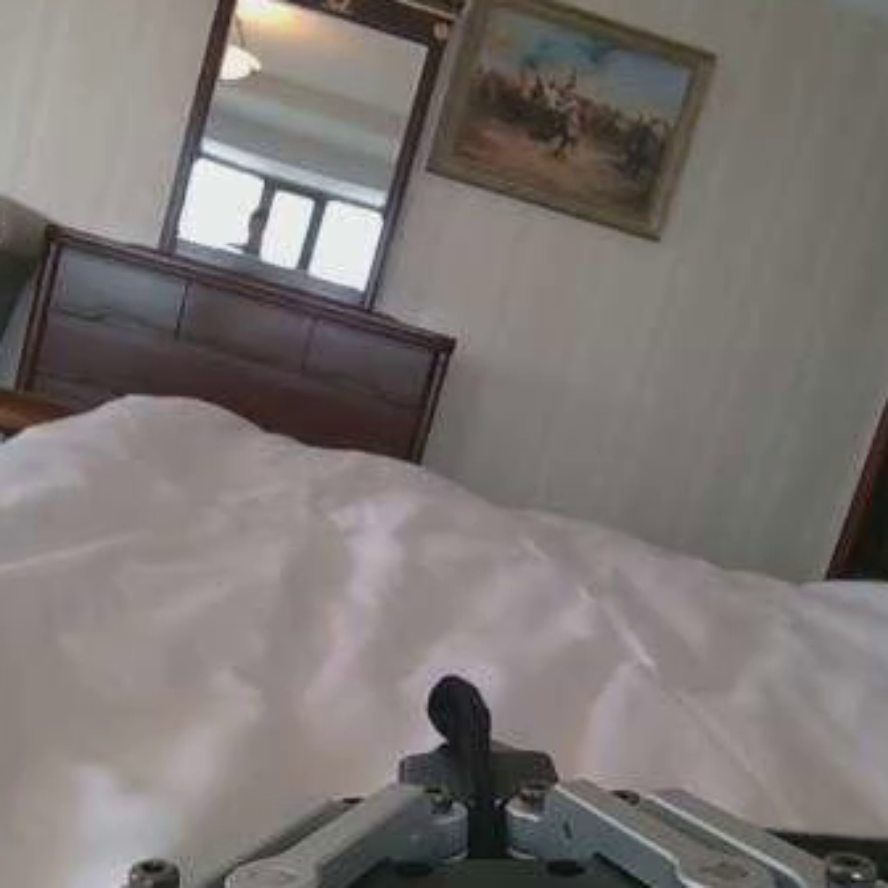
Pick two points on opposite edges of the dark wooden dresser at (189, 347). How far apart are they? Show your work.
Physical size ≈ 114.0 cm
Edges: (36, 308), (435, 411)
Size in pixels = √((435 - 36)² + (411 - 308)²) = 412 px
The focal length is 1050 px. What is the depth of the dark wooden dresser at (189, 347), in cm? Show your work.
Depth = focal length × physical size / size in pixels = 1050 × 114.0 / 412 = 290.5 cm
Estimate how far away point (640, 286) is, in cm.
349.4
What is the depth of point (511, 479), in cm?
356.7
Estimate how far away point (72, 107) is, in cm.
322.1
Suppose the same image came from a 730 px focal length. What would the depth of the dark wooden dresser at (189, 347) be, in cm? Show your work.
Depth = focal length × physical size / size in pixels = 730 × 114.0 / 412 = 202.0 cm
